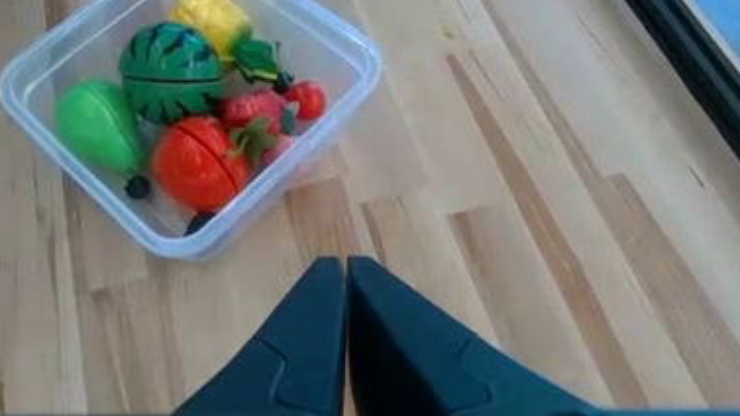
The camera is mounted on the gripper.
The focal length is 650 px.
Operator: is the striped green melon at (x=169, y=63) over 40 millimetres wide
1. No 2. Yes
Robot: 2
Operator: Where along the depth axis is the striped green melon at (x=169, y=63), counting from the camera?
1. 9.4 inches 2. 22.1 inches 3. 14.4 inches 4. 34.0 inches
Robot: 3
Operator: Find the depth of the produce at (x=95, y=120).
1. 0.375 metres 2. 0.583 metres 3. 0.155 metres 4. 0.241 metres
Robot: 1
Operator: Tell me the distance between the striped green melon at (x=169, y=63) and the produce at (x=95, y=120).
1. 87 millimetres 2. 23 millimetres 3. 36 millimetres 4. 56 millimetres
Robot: 4
